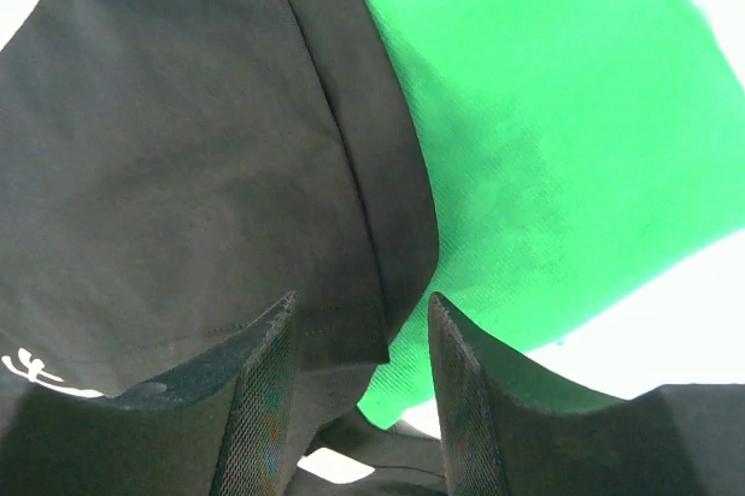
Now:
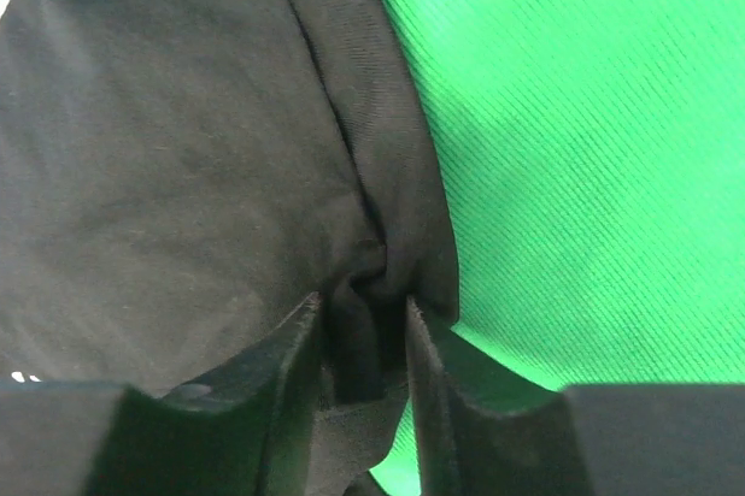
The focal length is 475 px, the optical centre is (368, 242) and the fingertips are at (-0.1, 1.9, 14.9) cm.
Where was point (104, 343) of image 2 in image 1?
[110, 302]
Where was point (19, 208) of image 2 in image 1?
[44, 174]
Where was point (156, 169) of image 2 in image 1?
[171, 131]
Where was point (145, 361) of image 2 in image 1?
[149, 317]
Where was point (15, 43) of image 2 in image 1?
[43, 34]
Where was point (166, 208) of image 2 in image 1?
[178, 167]
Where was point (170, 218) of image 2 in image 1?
[180, 177]
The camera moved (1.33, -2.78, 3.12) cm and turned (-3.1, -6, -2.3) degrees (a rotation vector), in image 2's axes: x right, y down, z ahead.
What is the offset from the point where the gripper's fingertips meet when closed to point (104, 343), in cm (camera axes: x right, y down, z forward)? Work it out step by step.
Same point in image 1: (110, 302)
Lens distortion: small
Without the rotation = (110, 302) rotated by (3.1, 6, 2.3) degrees = (171, 265)
Parallax in y = 265 − 343 = -78 px
Pixels from centre = 265 − 242 = 23 px
Depth = (focal length × move down − pixels from centre × move ahead) ÷ parallax = (475 × (-2.78) − 23 × 3.12) ÷ (-78) = (-1320.5 − 71.76) ÷ (-78) = -1392.26 ÷ (-78) = 17.8 cm
Right of the camera = (x − centre x) × depth ÷ focal length = (104 − 368) × 17.8 ÷ 475 = -9.9 cm
Down from the camera = (y − centre y) × depth ÷ focal length = (343 − 242) × 17.8 ÷ 475 = 3.8 cm
From the fingertips = (right, down, depth) − fingertips = (-9.9, 3.8, 17.8) − (-0.1, 1.9, 14.9) = (-9.8, 1.9, 2.9) cm
Would closing now pinch that exact spot? no
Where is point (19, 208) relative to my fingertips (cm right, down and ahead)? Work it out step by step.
Same point in image 1: (44, 174)
Lens distortion: small
Without the rotation = (44, 174) rotated by (3.1, 6, 2.3) degrees = (113, 141)
Parallax in x = 113 − 19 = 94 px
Pixels from centre = 113 − 368 = -255 px
Depth = (focal length × move right − pixels from centre × move ahead) ÷ parallax = (475 × 1.33 − (-255) × 3.12) ÷ 94 = (631.75 − (-795.6)) ÷ 94 = 1427.35 ÷ 94 = 15.2 cm
Right of the camera = (x − centre x) × depth ÷ focal length = (19 − 368) × 15.2 ÷ 475 = -11.2 cm
Down from the camera = (y − centre y) × depth ÷ focal length = (208 − 242) × 15.2 ÷ 475 = -1.1 cm
From the fingertips = (right, down, depth) − fingertips = (-11.2, -1.1, 15.2) − (-0.1, 1.9, 14.9) = (-11.1, -3.0, 0.3) cm
Would closing now pinch that exact spot? no
